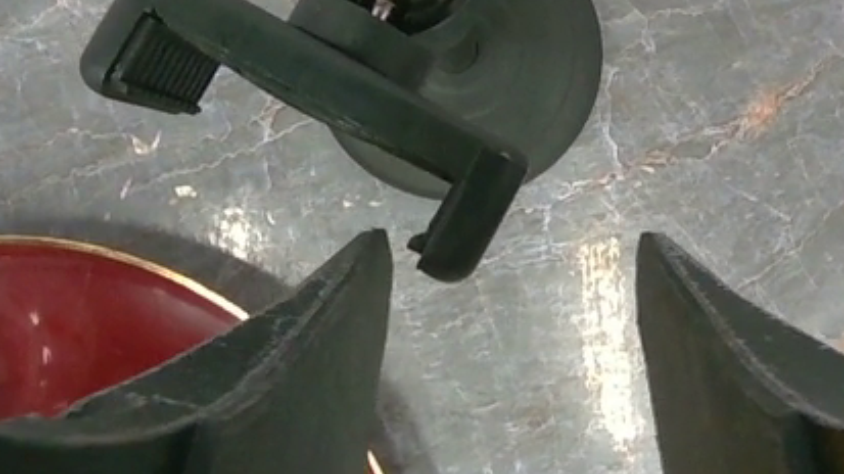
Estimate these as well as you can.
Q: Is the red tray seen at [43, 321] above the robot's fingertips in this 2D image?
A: Nope
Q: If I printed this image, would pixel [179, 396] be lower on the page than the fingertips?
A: Yep
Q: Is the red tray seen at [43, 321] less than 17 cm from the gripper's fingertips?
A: Nope
